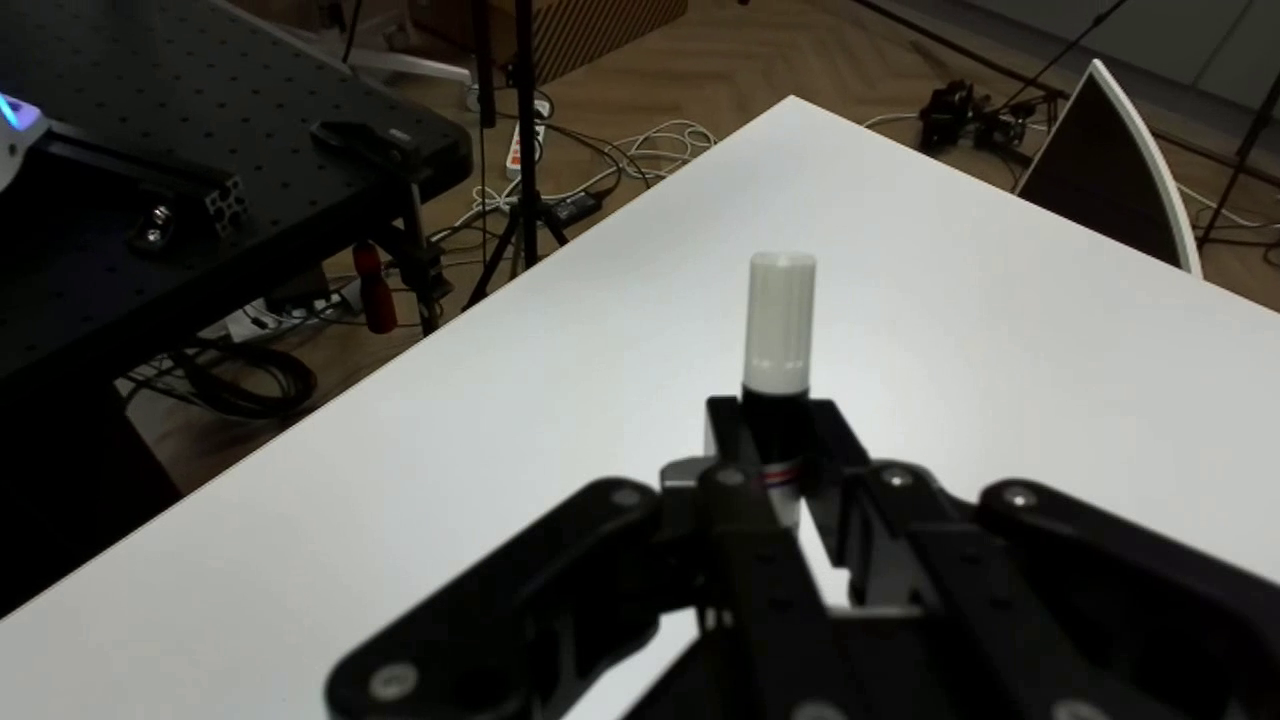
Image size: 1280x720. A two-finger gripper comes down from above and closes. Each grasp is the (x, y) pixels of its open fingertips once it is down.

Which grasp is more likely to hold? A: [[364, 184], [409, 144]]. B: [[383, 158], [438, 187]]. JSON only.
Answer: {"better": "A", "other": "finger_hits_object"}

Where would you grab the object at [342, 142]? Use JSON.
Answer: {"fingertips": [[376, 188], [432, 154]]}

